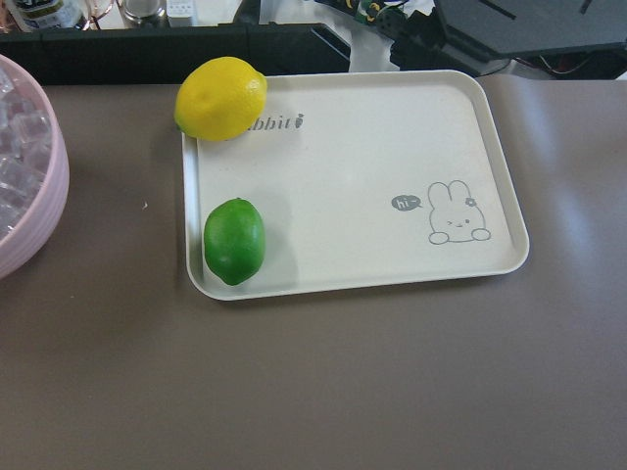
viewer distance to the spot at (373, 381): 374 millimetres
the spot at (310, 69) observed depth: 477 millimetres
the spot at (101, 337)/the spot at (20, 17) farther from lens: The spot at (20, 17)
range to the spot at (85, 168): 416 millimetres
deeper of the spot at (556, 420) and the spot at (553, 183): The spot at (553, 183)
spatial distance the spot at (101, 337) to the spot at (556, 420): 379 millimetres
